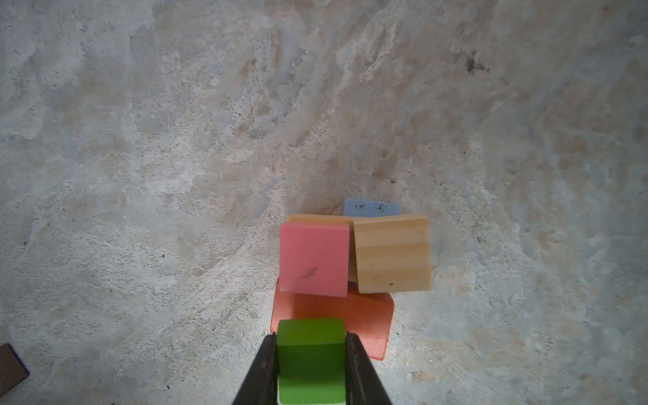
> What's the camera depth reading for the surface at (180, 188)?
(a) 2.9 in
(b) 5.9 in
b
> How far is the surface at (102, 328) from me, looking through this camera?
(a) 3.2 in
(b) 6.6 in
b
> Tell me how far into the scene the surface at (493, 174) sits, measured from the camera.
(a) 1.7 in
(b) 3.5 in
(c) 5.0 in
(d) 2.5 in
c
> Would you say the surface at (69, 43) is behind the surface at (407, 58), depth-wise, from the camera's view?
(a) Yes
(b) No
a
